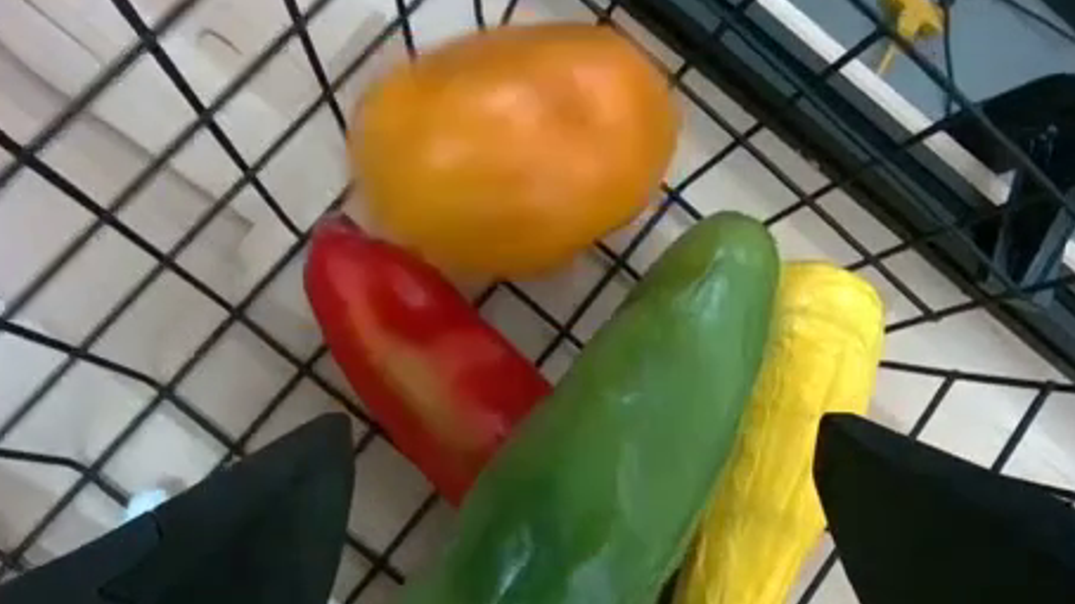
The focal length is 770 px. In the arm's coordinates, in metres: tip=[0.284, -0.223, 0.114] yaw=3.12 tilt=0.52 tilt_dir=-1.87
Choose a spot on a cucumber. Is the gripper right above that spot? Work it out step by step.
Cucumber: at (593, 472)
Spot straight below the gripper: (539, 446)
Gap right in the picture ≈ 0.010 m
Gap up in the picture ≈ -0.006 m
Picture right, in the arm's axes = (cos(yaw), sin(yaw)) = (cos(3.12), sin(3.12)) = (-1.000, 0.022)
Picture up, in the arm's axes = (-sin(yaw), cos(yaw)) = (-0.022, -1.000)
Move = gap right × picture right + gap up × picture up = 0.010 × (-1.000, 0.022) + (-0.006) × (-0.022, -1.000) = (-0.010, 0.006) m
Goal = tip + move = (0.284, -0.223) + (-0.010, 0.006) = (0.274, -0.217) m
Length of the move = √((-0.010)² + 0.006²) = 0.012 m
Lined up (within 0.02 m)? 0.012 < 0.02, so yes
